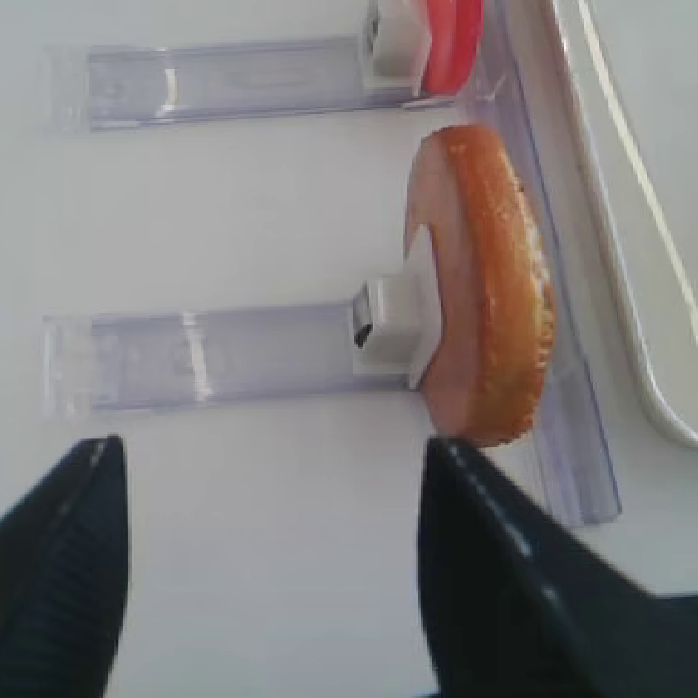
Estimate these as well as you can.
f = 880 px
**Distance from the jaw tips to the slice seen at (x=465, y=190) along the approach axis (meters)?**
0.117 meters from the fingertips.

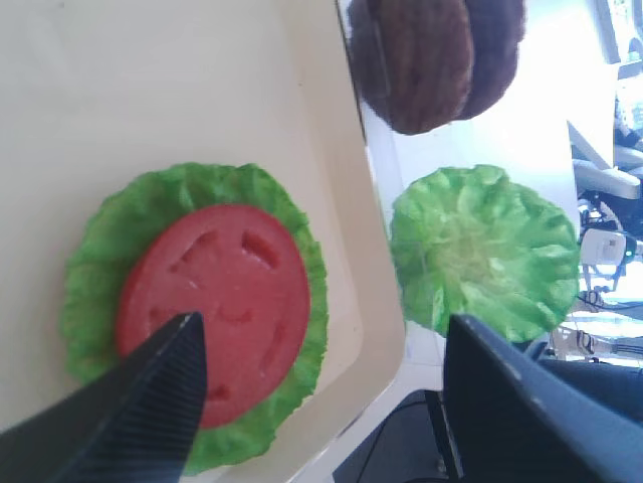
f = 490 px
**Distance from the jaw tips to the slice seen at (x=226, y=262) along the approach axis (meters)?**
0.064 meters from the fingertips.

